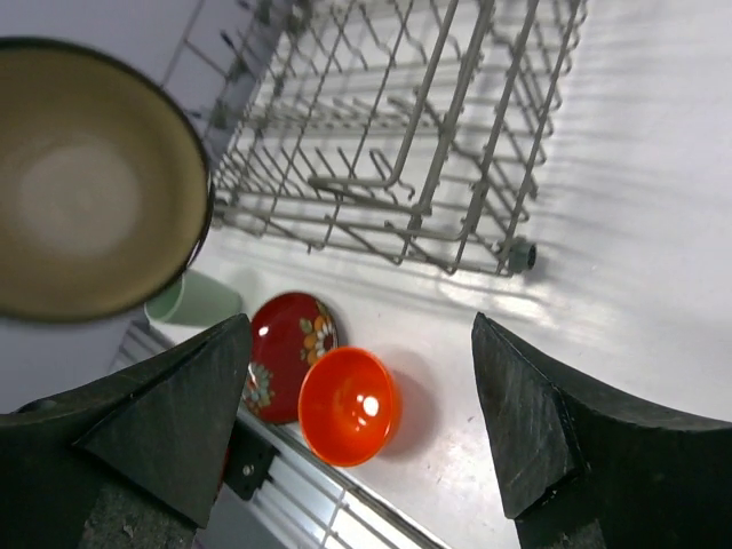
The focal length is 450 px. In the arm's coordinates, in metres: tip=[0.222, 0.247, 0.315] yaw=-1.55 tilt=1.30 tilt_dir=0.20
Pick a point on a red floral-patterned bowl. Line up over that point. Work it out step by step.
Red floral-patterned bowl: pixel (293, 328)
Where the gripper would land: (558, 401)
Error right in the picture ≈ -0.297 m
Error up in the picture ≈ 0.100 m
Picture right, in the arm's axes = (cos(yaw), sin(yaw)) = (cos(-1.55), sin(-1.55)) = (0.021, -1.000)
Picture up, in the arm's axes = (-sin(yaw), cos(yaw)) = (1.000, 0.021)
Move = error right * picture right + error up * picture up = -0.297 * (0.021, -1.000) + 0.100 * (1.000, 0.021) = (0.094, 0.299) m
New position = tip + move = (0.222, 0.247) + (0.094, 0.299) = (0.316, 0.546) m
Distance to move = sqrt(0.094^2 + 0.299^2) = 0.313 m
Already lined up (within 0.02 m)? 0.313 >= 0.02, so no
